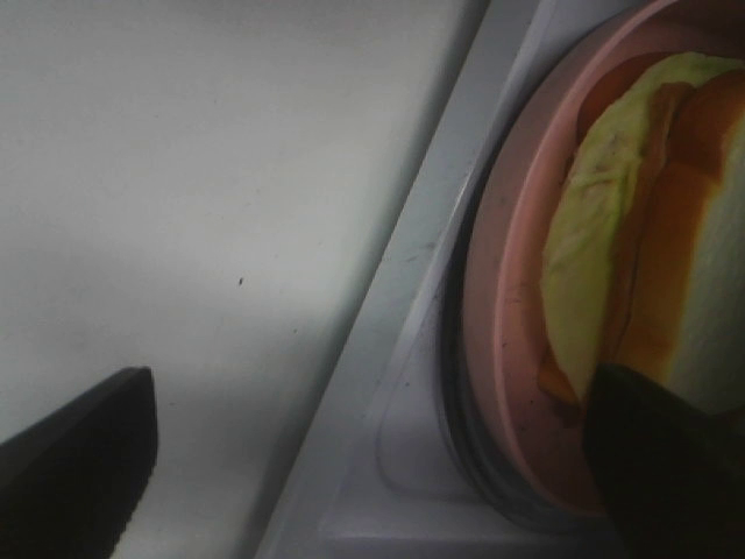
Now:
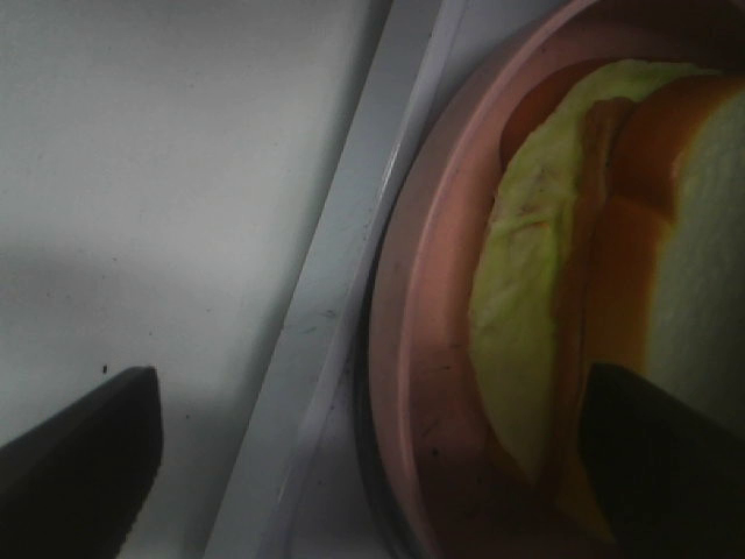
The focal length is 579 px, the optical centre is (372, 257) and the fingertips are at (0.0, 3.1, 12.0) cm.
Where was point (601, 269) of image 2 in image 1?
[656, 221]
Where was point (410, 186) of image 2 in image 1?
[513, 139]
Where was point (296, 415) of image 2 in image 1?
[396, 324]
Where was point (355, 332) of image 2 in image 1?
[447, 263]
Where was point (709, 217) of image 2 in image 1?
out of view
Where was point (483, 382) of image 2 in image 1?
[548, 311]
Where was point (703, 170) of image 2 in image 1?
out of view
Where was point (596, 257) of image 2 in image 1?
[653, 211]
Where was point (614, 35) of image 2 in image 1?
[678, 32]
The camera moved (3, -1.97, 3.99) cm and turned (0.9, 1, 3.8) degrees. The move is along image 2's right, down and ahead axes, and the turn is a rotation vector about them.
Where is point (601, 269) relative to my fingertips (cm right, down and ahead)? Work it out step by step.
In image 1: (656, 221)
Lens distortion: small
Without the rotation = (656, 221) rotated by (-0.9, -1, -3.8) degrees = (641, 212)
Parallax in y = 212 − 269 = -57 px
Pixels from centre = 212 − 257 = -45 px
Depth = (focal length × move down − pixels from centre × move ahead) / parallax = (579 × (-1.97) − (-45) × 3.99) / (-57) = (-1140.63 − (-179.55)) / (-57) = -961.08 / (-57) = 16.9 cm
Right of the camera = (x − centre x) × depth / focal length = (601 − 372) × 16.9 / 579 = 6.7 cm
Down from the camera = (y − centre y) × depth / focal length = (269 − 257) × 16.9 / 579 = 0.4 cm
Offset = (right, down, depth) − fingertips = (6.7, 0.4, 16.9) − (0.0, 3.1, 12.0) = (6.7, -2.7, 4.9) cm
Between the fingers? no
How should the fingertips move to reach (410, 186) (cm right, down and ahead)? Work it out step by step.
In image 1: (513, 139)
Lens distortion: small
Without the rotation = (513, 139) rotated by (-0.9, -1, -3.8) degrees = (494, 140)
Parallax in x = 494 − 410 = 84 px
Pixels from centre = 494 − 372 = 122 px
Depth = (focal length × move right − pixels from centre × move ahead) / parallax = (579 × 3 − 122 × 3.99) / 84 = (1737 − 486.78) / 84 = 1250.22 / 84 = 14.9 cm
Right of the camera = (x − centre x) × depth / focal length = (410 − 372) × 14.9 / 579 = 1.0 cm
Down from the camera = (y − centre y) × depth / focal length = (186 − 257) × 14.9 / 579 = -1.8 cm
Offset = (right, down, depth) − fingertips = (1.0, -1.8, 14.9) − (0.0, 3.1, 12.0) = (1.0, -4.9, 2.9) cm
Between the fingers? no
